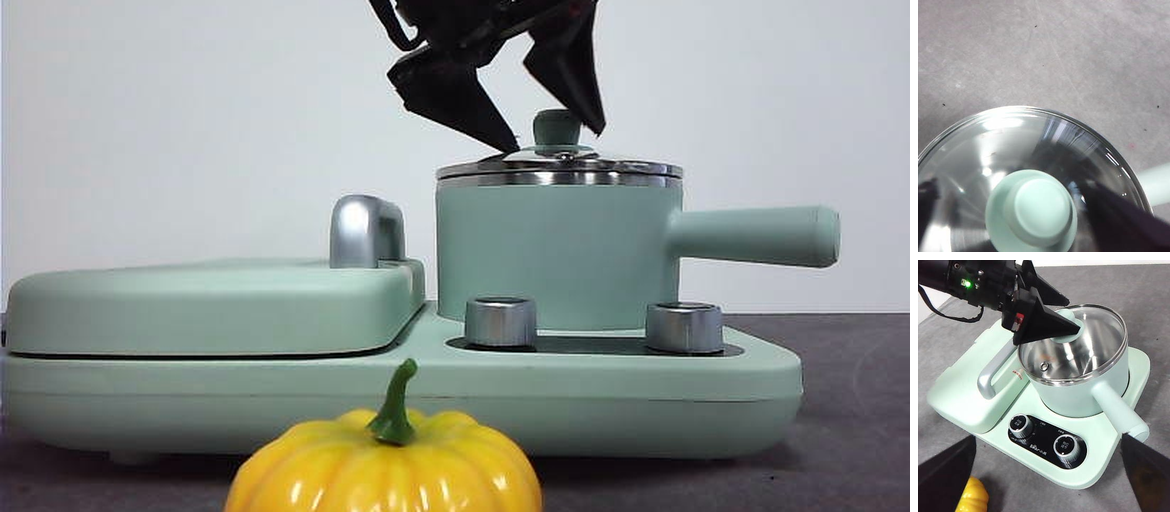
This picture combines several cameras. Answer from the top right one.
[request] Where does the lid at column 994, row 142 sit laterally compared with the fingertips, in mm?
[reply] 11 left
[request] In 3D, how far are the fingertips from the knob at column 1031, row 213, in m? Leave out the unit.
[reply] 0.020
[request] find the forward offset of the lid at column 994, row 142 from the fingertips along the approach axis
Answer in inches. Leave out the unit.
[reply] 1.8
